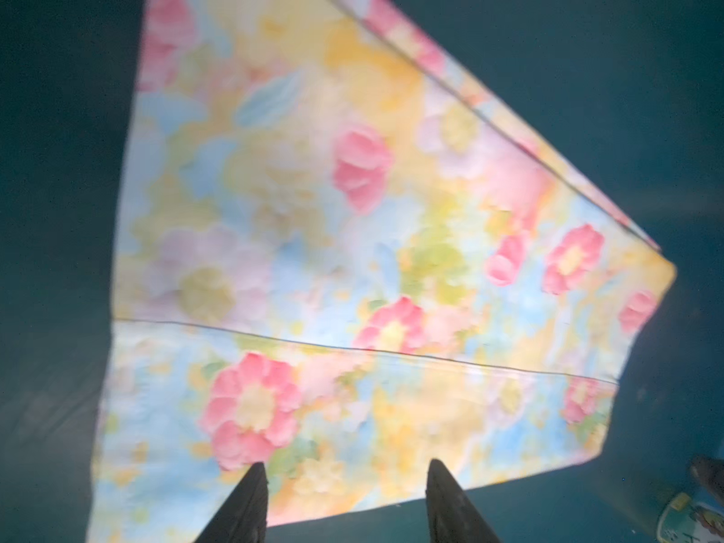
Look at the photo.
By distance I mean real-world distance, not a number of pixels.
| the spot at (504, 389) ↔ the spot at (86, 349) distance | 0.25 metres. |
| nearer to lens (the spot at (48, 211) / the spot at (504, 389)) | The spot at (48, 211). |
| farther from lens, the spot at (277, 49) or the spot at (525, 306) | The spot at (525, 306). |
